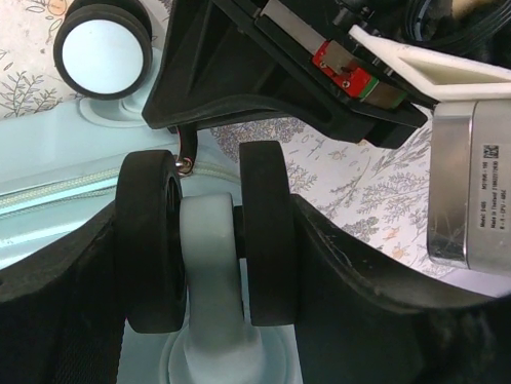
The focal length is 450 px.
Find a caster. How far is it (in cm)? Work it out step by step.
Position in the image: (268, 208)
Edges: (242, 236), (294, 231)
Apparent span = sqrt((294 - 242)^2 + (236 - 231)^2) = 52 px
Physical span: about 1.2 cm
Distance = focal length * physical span / apparent span = 450 * 1.2 / 52 = 10.4 cm
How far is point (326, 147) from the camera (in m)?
0.40
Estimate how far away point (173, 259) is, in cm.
9.7
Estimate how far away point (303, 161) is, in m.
0.41
